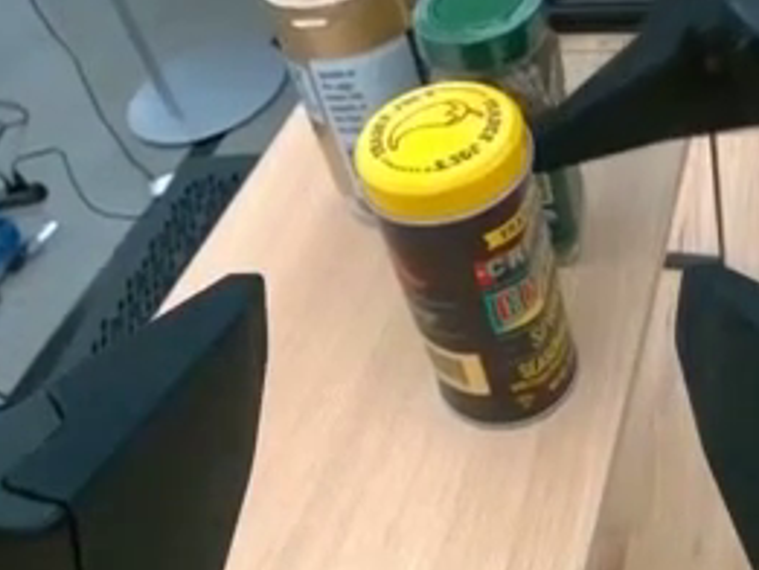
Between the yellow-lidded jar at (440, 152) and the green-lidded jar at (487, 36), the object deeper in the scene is the green-lidded jar.
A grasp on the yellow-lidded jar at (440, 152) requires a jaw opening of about 4 cm.
